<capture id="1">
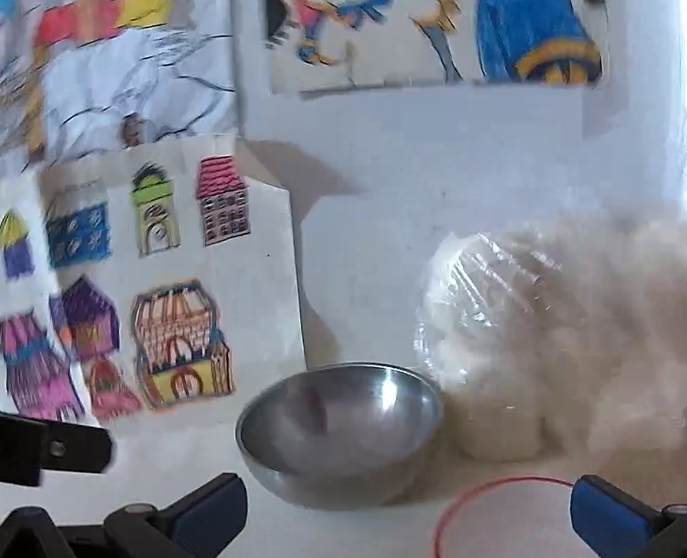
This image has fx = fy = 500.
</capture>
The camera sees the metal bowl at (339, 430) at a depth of 31.4 cm.
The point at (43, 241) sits 35.0 cm from the camera.
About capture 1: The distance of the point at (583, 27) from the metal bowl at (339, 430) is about 35.7 cm.
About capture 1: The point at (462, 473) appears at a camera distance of 29.4 cm.
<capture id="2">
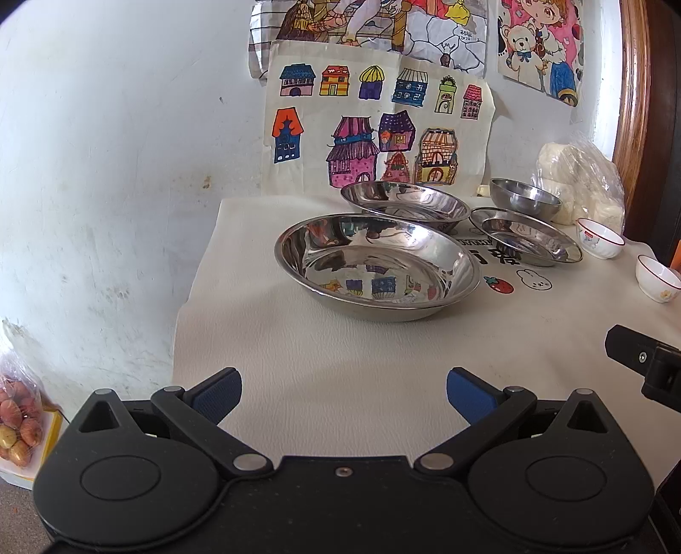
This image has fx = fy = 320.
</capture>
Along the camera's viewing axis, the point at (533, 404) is 7.9 cm out.
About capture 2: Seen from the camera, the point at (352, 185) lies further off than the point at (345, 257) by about 12.6 cm.
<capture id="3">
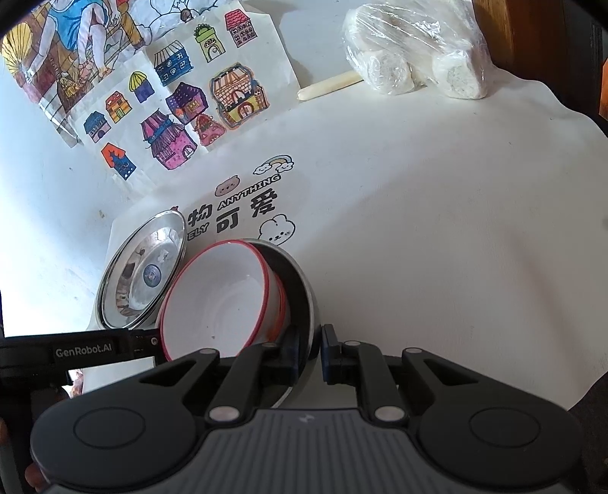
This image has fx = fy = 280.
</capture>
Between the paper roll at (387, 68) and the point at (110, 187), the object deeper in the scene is the point at (110, 187).
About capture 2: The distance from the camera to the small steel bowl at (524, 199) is 39.1 cm.
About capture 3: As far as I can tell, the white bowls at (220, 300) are 16.9 cm from the camera.
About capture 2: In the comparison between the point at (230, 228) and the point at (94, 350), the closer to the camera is the point at (230, 228).
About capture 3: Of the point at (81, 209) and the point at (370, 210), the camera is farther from the point at (81, 209).
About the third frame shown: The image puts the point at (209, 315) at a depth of 16.7 cm.
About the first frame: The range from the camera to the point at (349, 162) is 35.9 cm.
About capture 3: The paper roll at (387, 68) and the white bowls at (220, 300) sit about 36.8 cm from each other.
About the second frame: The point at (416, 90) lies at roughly 40.6 cm from the camera.
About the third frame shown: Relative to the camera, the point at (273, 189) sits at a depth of 31.8 cm.
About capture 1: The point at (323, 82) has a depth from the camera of 34.1 cm.
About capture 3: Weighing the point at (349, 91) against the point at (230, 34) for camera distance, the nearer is the point at (230, 34).
